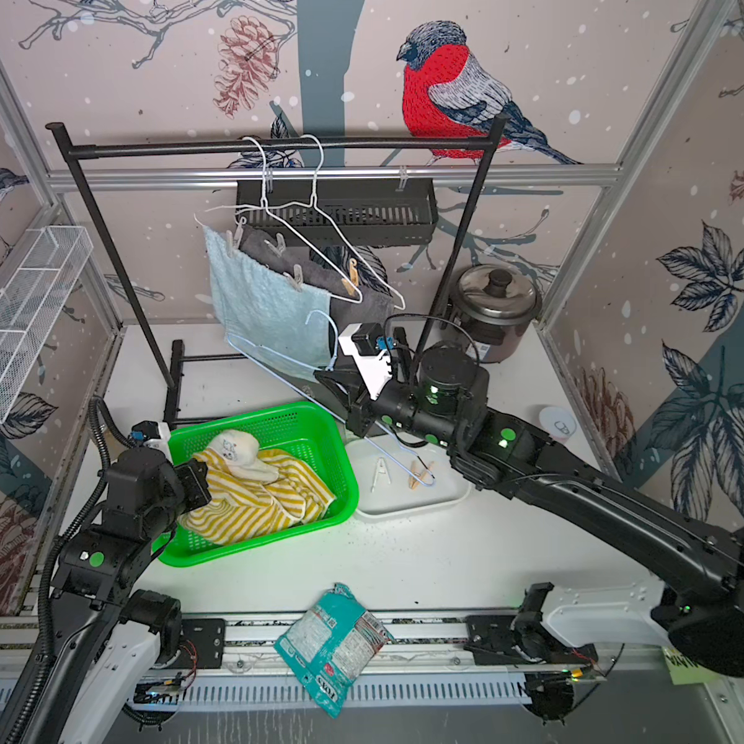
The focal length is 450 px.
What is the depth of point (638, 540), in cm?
43.1
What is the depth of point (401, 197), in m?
0.944
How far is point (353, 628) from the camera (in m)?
0.733
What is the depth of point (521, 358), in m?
1.130
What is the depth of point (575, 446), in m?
0.972
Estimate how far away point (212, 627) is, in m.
0.763
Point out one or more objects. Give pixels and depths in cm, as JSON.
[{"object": "beige clothespin grey towel", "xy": [278, 250], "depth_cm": 81.8}, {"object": "teal snack packet", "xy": [336, 643], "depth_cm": 71.6}, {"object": "white wire mesh shelf", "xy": [0, 353], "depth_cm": 75.5}, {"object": "orange clothespin on grey towel", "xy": [352, 268], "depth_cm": 74.4}, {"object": "pink cup", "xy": [560, 423], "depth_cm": 95.7}]
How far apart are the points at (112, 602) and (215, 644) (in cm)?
34.4
